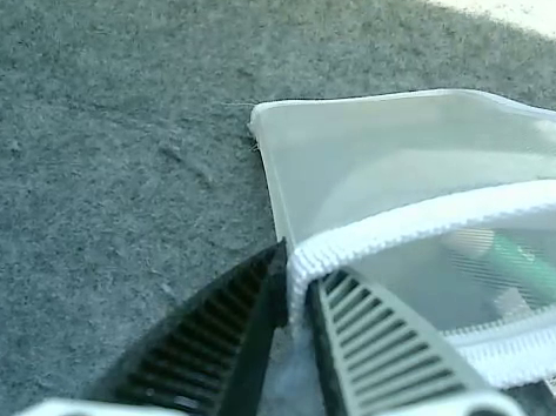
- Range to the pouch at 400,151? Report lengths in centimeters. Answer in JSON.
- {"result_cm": 29}
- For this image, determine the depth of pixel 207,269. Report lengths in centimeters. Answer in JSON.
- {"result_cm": 30}
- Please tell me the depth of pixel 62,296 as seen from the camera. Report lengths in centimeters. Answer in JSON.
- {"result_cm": 30}
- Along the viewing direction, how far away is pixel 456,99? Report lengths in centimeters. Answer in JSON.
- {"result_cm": 31}
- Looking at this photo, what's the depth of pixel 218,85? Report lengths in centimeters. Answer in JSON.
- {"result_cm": 31}
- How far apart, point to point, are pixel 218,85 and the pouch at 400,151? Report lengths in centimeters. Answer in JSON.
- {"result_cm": 11}
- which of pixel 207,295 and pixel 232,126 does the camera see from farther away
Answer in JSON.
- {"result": "pixel 232,126"}
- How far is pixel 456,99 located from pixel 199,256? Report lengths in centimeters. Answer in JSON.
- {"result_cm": 17}
